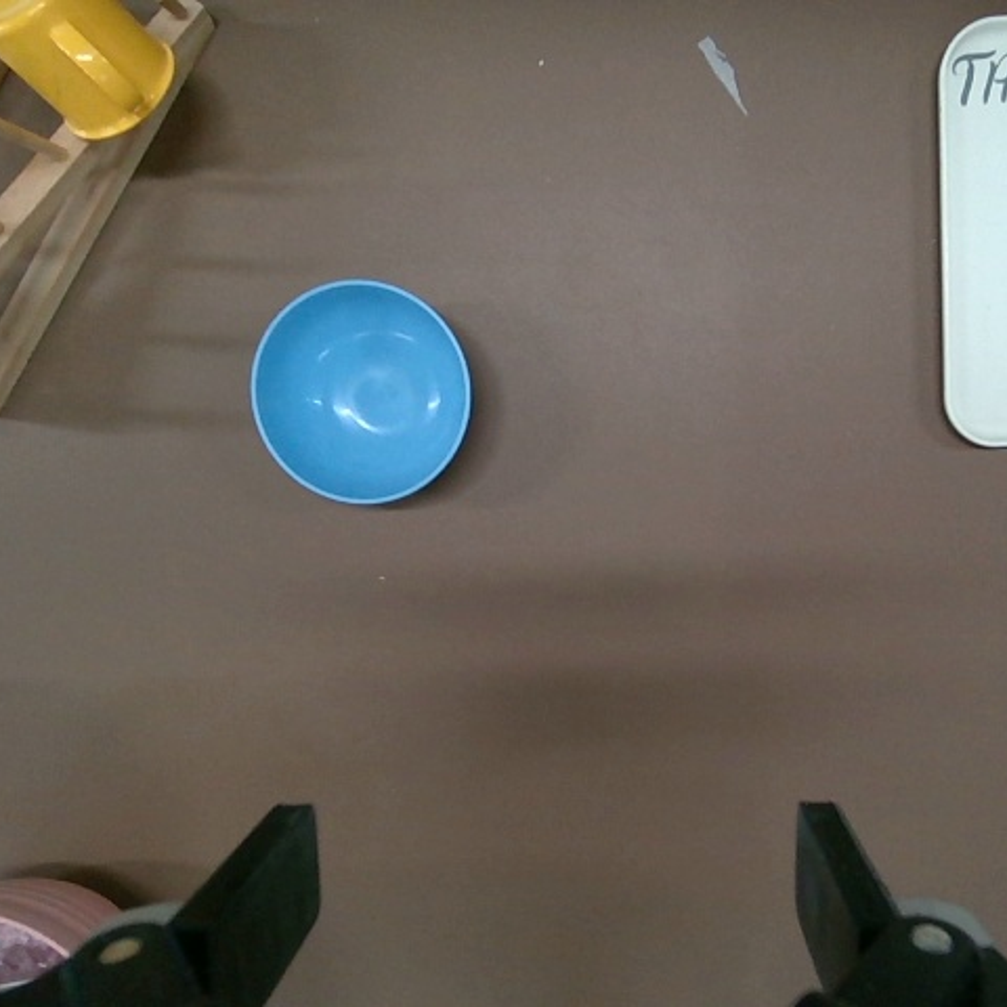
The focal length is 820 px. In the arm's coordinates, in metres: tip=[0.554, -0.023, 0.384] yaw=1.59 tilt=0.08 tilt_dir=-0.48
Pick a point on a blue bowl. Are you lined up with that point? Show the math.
Blue bowl: pixel (359, 378)
Where the gripper would land: (616, 515)
Error right in the picture: about -0.164 m
Error up in the picture: about 0.095 m
Picture right, in the arm's axes = (cos(yaw), sin(yaw)) = (cos(1.59), sin(1.59)) = (-0.019, 1.000)
Picture up, in the arm's axes = (-sin(yaw), cos(yaw)) = (-1.000, -0.019)
Move = error right * picture right + error up * picture up = -0.164 * (-0.019, 1.000) + 0.095 * (-1.000, -0.019) = (-0.092, -0.166) m
New position = tip + move = (0.554, -0.023) + (-0.092, -0.166) = (0.462, -0.189) m
Length of the move = sqrt((-0.092)^2 + (-0.166)^2) = 0.190 m
Lined up (within 0.02 m)? 0.190 >= 0.02, so no
